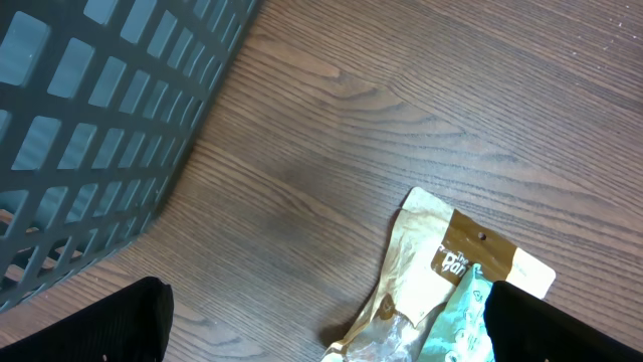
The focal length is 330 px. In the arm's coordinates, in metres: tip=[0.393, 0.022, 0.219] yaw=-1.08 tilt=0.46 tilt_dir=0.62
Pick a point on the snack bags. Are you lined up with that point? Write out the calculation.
Snack bags: pixel (449, 291)
Spot straight below the gripper: (337, 216)
Offset right in the picture ≈ 0.100 m
Offset up in the picture ≈ -0.061 m
Picture right, in the arm's axes = (cos(yaw), sin(yaw)) = (cos(-1.08), sin(-1.08)) = (0.471, -0.882)
Picture up, in the arm's axes = (-sin(yaw), cos(yaw)) = (0.882, 0.471)
Move = offset right × picture right + offset up × picture up = 0.100 × (0.471, -0.882) + (-0.061) × (0.882, 0.471) = (-0.007, -0.117) m
New position = tip + move = (0.393, 0.022) + (-0.007, -0.117) = (0.386, -0.095) m
Distance to move = √((-0.007)² + (-0.117)²) = 0.117 m
Lined up (within 0.02 m)? 0.117 ≥ 0.02, so no
